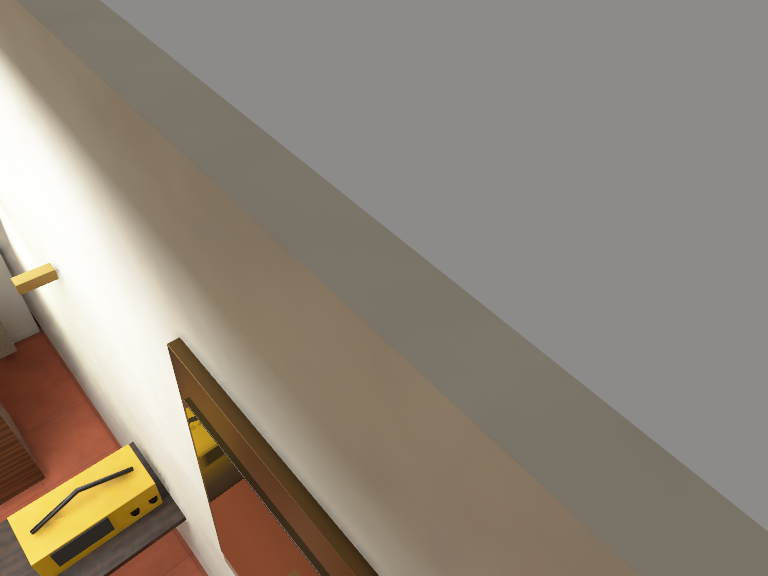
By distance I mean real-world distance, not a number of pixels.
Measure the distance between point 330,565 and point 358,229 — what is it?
662mm

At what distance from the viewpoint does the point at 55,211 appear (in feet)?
5.406

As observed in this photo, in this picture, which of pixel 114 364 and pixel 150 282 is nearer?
pixel 150 282

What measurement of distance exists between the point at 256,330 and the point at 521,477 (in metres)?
0.471

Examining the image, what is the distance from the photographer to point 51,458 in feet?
12.094

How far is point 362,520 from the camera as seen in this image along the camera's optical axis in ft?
2.897

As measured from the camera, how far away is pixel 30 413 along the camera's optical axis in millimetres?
3877

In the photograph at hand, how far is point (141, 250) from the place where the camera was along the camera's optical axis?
1.133 metres

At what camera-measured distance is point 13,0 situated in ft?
3.310

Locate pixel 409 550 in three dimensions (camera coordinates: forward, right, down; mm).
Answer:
(794, 35, 361)

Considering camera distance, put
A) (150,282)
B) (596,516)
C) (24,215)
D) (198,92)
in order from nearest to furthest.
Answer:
(596,516)
(198,92)
(150,282)
(24,215)

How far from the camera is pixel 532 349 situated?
1.953ft

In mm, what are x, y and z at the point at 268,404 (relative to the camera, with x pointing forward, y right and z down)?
(971, -195, 196)

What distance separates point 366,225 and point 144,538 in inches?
103.10

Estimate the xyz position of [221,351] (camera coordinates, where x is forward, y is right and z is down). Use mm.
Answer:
(1037, -292, 114)

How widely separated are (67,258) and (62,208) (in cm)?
38.7

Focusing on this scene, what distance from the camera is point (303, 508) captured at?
1.007m

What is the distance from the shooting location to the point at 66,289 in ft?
7.379

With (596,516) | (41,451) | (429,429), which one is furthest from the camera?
(41,451)

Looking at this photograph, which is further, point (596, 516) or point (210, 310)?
point (210, 310)

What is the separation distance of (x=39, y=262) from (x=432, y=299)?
2.447m

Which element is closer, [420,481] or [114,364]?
[420,481]

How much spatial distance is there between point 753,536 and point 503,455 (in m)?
0.214
